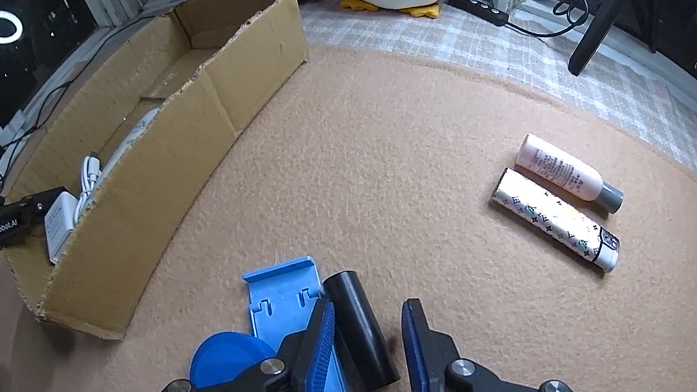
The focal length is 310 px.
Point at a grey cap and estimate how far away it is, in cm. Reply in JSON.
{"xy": [609, 198], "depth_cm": 13.9}
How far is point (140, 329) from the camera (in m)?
0.137
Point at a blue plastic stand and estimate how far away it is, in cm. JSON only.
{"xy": [285, 306], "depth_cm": 13.6}
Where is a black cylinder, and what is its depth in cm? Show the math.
Position in the image: (360, 331)
Endpoints: (341, 338), (377, 322)
Span in the image = √((377 − 341)² + (338 − 322)²) = 39 px
Real span ≈ 1.6 cm
Depth = focal length × real span ÷ span in the image = 310 × 1.6 ÷ 39 = 12.7 cm
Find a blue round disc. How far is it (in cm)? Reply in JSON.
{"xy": [229, 354], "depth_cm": 11.6}
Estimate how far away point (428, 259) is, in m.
0.147
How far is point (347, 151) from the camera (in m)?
0.178
